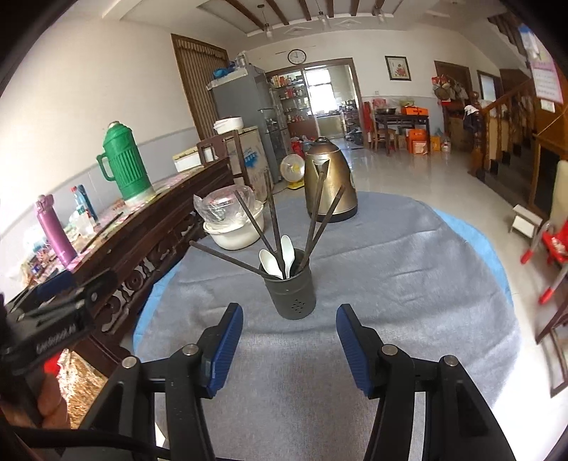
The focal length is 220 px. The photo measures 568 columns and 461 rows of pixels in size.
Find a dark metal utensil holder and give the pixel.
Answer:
(291, 296)

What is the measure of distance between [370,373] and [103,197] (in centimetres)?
172.9

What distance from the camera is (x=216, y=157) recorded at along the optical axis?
1553 millimetres

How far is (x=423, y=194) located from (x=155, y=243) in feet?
7.54

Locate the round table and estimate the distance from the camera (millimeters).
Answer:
(390, 284), 378 millimeters

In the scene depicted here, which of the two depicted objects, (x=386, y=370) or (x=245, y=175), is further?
(x=245, y=175)

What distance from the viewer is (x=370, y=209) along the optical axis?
24.67 inches

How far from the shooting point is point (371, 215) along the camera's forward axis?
1.953 ft

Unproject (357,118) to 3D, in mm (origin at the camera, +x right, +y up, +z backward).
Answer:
(1477, 2814, -3853)

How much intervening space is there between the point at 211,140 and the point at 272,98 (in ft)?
7.24

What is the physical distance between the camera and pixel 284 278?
33.5 cm

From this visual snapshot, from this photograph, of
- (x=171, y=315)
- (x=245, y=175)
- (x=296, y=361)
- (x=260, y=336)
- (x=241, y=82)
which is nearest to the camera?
(x=296, y=361)

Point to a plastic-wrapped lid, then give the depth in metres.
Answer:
[233, 221], 0.541 metres

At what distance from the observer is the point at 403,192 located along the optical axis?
2022 mm

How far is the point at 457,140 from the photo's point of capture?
2.99 m

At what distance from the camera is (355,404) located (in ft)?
0.74

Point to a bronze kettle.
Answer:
(329, 181)

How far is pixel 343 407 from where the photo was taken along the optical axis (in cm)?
22.5

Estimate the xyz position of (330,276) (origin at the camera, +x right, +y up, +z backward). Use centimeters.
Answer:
(8.6, -5.3, -43.6)

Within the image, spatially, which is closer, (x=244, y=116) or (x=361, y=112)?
(x=244, y=116)

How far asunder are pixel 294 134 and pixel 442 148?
10.037 ft
